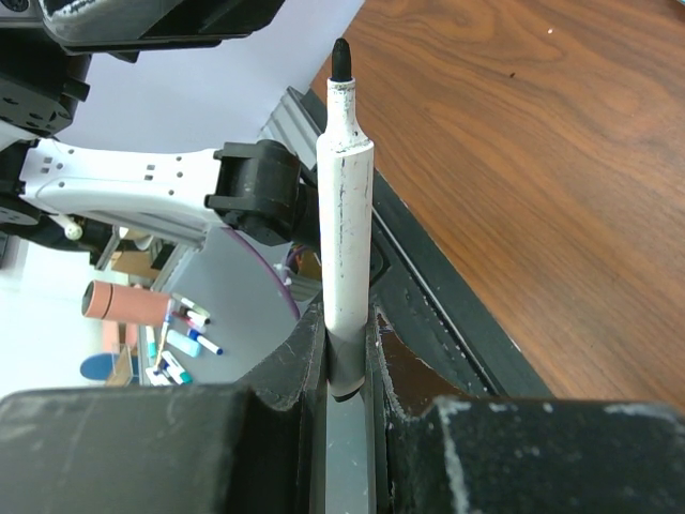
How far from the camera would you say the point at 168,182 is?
1.262 feet

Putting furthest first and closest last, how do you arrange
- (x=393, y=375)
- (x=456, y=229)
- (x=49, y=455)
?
(x=456, y=229), (x=393, y=375), (x=49, y=455)

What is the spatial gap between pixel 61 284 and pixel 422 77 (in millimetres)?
2773

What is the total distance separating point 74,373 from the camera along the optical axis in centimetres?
220.0

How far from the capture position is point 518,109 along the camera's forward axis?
0.358m

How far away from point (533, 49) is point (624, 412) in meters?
0.406

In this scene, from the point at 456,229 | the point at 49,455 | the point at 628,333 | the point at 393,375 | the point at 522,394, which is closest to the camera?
the point at 49,455

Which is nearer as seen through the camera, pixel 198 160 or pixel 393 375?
pixel 393 375

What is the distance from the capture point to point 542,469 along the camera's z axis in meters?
0.030

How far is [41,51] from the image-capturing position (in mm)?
210

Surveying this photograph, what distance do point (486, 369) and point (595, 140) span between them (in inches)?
7.40

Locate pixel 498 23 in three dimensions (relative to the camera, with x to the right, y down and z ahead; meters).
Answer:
(0.140, -0.229, 0.396)

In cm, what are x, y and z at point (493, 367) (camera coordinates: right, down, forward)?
(10.9, 7.9, 31.9)

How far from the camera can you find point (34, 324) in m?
2.247

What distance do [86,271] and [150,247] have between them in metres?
1.995

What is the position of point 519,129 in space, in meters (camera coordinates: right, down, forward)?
(0.142, -0.113, 0.353)

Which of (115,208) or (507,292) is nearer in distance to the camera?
(507,292)

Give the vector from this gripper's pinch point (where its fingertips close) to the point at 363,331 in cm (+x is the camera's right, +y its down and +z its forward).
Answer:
(0.5, 0.1, -2.9)

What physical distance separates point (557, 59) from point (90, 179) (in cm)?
42.3

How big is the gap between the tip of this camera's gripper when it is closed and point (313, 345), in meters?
0.047

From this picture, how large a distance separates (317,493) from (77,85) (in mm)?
251

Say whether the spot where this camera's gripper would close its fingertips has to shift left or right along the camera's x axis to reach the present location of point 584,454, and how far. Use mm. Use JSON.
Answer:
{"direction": "right", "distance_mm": 19}

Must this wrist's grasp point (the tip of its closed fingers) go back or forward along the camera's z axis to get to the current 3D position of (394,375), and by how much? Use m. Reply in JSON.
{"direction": "back", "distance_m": 0.064}

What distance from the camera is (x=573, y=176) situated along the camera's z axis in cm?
31.0

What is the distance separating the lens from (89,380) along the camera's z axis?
2205 mm

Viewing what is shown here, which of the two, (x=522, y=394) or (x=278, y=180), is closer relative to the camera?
(x=522, y=394)

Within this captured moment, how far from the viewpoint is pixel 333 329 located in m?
0.117
